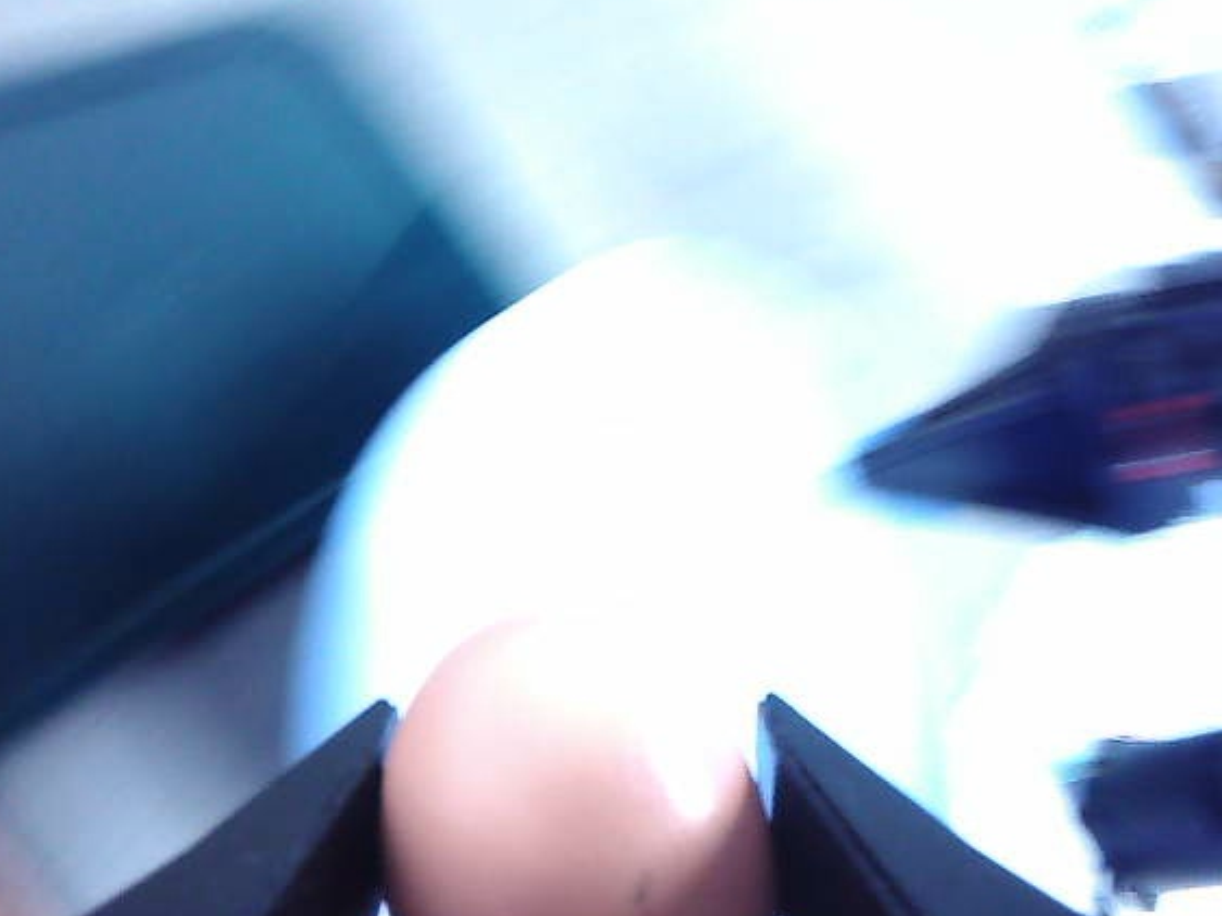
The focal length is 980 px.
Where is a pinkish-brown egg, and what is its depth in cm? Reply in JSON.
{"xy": [580, 845], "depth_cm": 8.8}
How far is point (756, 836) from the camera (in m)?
0.101
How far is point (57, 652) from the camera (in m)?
0.246
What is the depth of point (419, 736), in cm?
9.9
